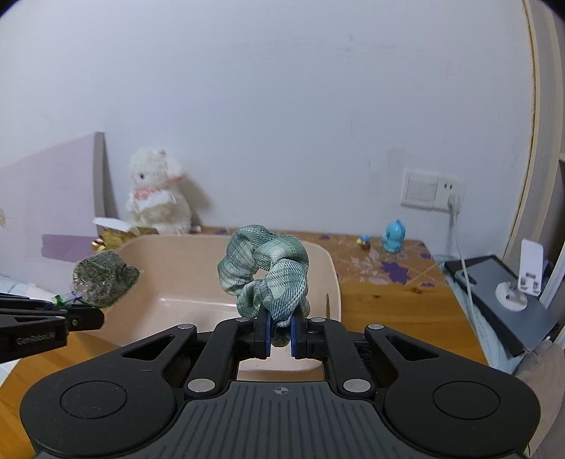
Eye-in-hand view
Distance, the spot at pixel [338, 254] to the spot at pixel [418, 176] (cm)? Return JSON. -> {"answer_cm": 26.8}
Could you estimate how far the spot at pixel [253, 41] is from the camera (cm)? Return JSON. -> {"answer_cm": 43.5}
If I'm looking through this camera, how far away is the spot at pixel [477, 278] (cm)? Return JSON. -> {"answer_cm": 50.4}
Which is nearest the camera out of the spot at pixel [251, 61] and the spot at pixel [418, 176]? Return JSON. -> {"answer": "spot at pixel [251, 61]"}
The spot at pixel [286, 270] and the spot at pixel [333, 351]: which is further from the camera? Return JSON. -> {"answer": "spot at pixel [286, 270]"}
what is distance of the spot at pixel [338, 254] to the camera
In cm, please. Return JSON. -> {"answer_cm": 54.7}
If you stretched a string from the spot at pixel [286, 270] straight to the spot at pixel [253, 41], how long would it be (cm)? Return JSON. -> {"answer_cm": 55.2}
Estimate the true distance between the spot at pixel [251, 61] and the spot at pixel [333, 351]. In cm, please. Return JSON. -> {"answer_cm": 58.2}
